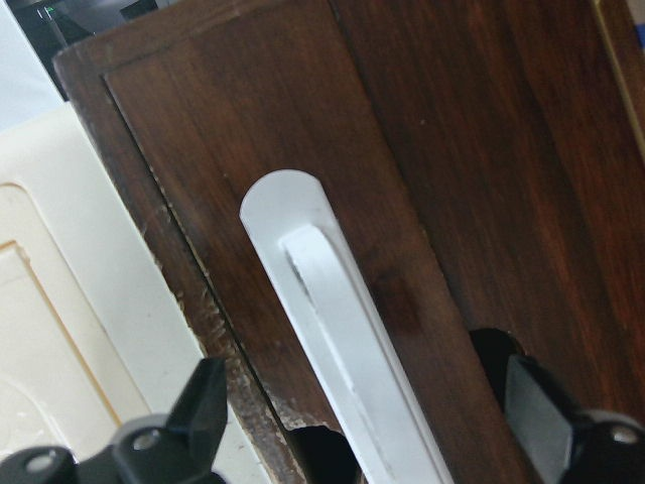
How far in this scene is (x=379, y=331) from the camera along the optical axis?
0.162m

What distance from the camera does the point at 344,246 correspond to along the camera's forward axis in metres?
0.162

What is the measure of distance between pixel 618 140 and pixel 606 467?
0.483 ft

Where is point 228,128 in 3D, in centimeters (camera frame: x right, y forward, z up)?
(-3.5, 16.1, 3.8)

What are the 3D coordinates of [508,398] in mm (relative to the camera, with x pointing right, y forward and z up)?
(53, 142, -48)

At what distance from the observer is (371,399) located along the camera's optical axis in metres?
0.163

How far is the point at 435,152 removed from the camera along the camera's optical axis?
0.179 metres

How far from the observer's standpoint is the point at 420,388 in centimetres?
18.2

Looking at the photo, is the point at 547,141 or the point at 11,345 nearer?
the point at 11,345

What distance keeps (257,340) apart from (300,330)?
18 millimetres

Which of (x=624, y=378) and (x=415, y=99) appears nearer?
(x=415, y=99)

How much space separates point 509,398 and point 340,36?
0.132m

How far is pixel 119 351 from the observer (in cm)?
16.8

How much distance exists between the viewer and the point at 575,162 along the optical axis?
0.620ft

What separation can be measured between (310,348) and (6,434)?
4.39 inches

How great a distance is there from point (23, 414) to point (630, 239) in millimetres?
243

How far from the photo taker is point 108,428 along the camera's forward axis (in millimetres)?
171

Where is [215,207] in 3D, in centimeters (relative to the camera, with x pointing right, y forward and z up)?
(-4.0, 16.3, 1.1)

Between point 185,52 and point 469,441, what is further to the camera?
point 469,441

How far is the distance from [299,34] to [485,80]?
7.2 centimetres

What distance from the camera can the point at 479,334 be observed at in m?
0.189
